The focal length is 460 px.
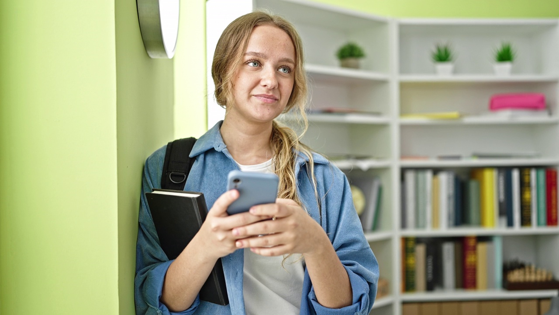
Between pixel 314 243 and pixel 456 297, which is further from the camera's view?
pixel 456 297

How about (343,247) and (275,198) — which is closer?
(275,198)

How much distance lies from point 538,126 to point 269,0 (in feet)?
6.41

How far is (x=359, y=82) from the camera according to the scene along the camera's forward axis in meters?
2.85

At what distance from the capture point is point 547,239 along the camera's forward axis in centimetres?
291

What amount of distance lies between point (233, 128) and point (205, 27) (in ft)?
2.30

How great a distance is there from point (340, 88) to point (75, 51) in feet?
7.41

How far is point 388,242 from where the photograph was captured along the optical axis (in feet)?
8.93

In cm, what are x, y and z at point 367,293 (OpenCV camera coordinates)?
(20, 31, 107)

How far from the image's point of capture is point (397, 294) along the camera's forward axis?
2652mm

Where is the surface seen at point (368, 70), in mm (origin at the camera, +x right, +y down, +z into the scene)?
(560, -546, 2900)

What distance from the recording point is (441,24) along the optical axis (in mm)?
2758

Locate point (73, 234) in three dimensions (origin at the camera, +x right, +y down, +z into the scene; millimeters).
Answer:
(-379, 142, 846)

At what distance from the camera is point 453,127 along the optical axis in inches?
121

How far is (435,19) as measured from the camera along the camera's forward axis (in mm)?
2730

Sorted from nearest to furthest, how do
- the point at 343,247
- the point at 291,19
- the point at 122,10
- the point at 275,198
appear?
the point at 275,198 < the point at 122,10 < the point at 343,247 < the point at 291,19

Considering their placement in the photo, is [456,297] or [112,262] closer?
[112,262]

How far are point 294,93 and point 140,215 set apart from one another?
0.48 meters

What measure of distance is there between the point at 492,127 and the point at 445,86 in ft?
1.40

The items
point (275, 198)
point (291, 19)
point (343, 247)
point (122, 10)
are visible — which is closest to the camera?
point (275, 198)

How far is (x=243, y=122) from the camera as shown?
3.66ft

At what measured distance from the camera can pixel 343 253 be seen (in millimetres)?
1060

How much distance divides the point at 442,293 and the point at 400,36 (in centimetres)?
163
